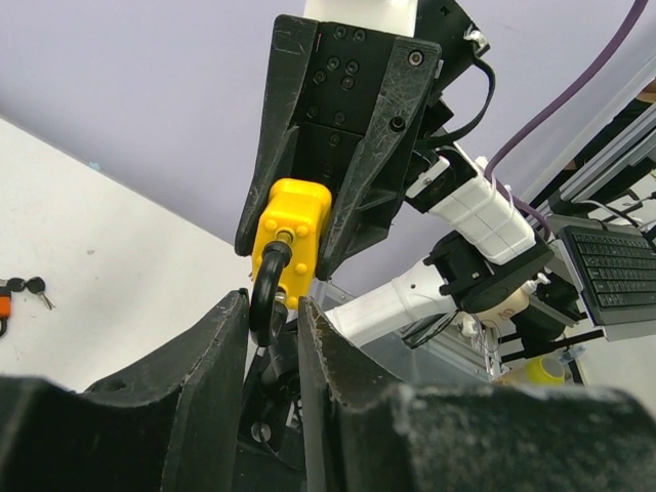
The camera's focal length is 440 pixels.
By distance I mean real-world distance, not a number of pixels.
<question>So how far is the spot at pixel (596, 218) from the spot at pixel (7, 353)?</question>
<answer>about 865mm</answer>
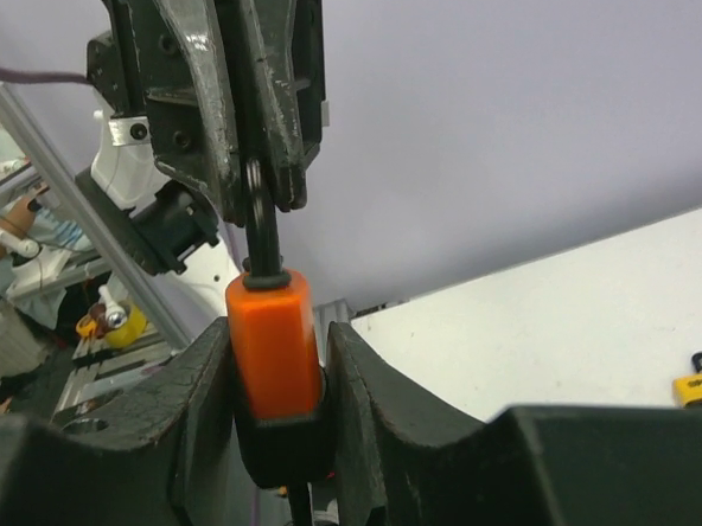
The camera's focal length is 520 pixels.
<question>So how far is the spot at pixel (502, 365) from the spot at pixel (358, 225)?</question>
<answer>about 292mm</answer>
